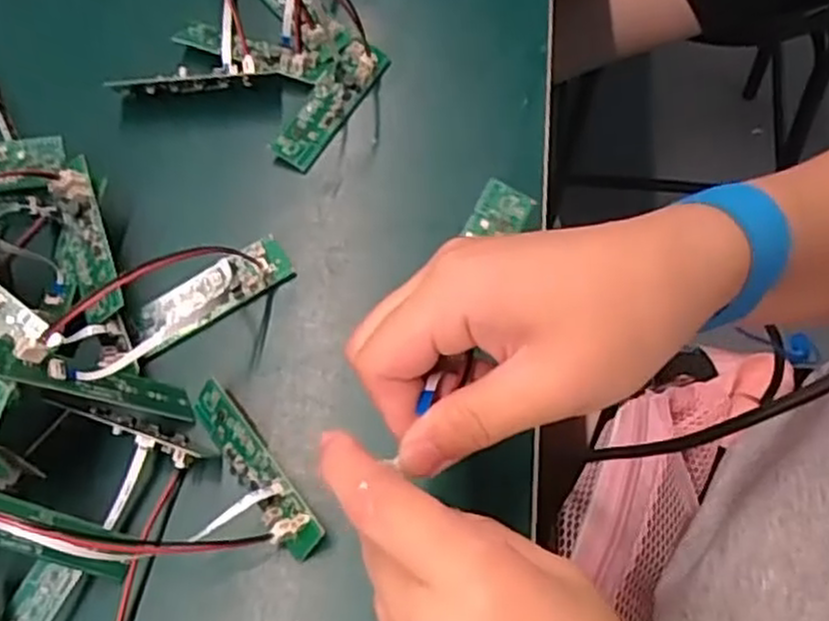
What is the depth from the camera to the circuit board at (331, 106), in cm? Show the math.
Edges: (374, 46), (281, 163)
Real span across the view ≈ 7.7 cm
Span in pixels = √((374 − 281)² + (163 − 46)²) = 149 px
Focal length ≈ 770 px
Distance from the camera = focal length × real span ÷ span in pixels = 770 × 7.7 ÷ 149 = 39.8 cm
